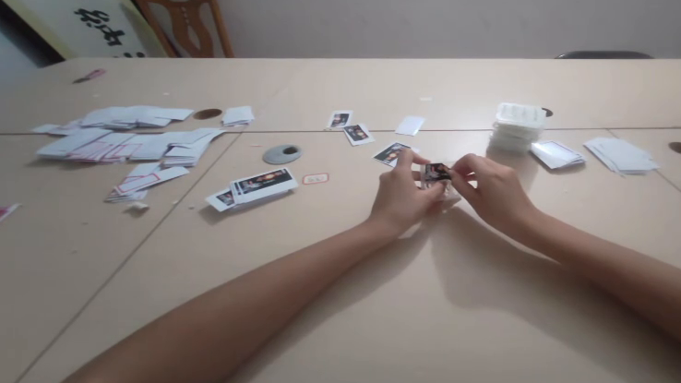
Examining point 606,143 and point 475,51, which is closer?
point 606,143

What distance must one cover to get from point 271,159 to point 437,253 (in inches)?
13.18

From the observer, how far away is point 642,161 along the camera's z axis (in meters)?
0.38

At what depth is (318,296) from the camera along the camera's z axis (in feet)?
1.06

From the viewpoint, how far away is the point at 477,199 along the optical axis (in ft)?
1.01

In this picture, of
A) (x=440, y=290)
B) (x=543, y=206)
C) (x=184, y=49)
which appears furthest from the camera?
(x=184, y=49)

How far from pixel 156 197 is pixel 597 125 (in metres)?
0.79

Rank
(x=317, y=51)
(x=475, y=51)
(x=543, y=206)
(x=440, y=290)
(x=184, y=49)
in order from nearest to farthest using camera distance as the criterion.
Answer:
(x=440, y=290)
(x=543, y=206)
(x=475, y=51)
(x=317, y=51)
(x=184, y=49)

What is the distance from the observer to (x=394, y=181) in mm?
343

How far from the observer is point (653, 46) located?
1224 millimetres

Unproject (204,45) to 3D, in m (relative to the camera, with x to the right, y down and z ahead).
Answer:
(-0.850, -1.204, 1.865)

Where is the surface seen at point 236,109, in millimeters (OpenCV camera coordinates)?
(-220, -235, 670)

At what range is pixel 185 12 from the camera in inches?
67.36

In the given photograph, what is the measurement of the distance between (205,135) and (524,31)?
192.2 centimetres

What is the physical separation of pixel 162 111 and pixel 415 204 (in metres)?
0.61

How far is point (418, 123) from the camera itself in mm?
540

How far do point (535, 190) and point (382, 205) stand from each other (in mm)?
236

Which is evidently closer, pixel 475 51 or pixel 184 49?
pixel 475 51

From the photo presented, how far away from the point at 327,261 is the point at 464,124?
465 mm

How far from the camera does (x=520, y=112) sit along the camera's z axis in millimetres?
383

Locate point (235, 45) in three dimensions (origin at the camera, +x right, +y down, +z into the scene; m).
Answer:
(-0.663, -1.201, 1.827)

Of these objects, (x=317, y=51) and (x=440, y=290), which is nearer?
(x=440, y=290)

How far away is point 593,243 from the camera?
0.25 metres
